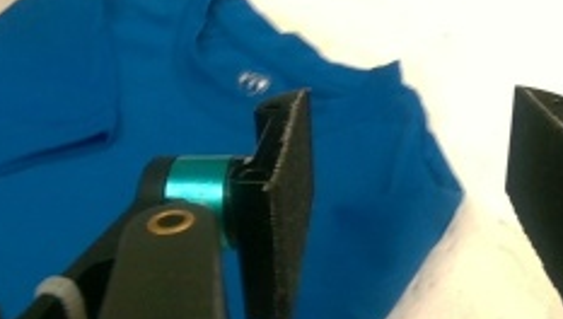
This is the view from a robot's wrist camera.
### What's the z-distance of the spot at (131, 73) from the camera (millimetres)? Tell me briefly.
Estimated at 278 mm.

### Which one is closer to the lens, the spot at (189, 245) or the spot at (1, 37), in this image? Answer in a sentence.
The spot at (189, 245) is the nearer one.

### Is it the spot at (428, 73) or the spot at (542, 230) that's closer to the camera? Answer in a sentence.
The spot at (542, 230) is the nearer one.

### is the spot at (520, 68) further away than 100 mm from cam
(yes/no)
yes

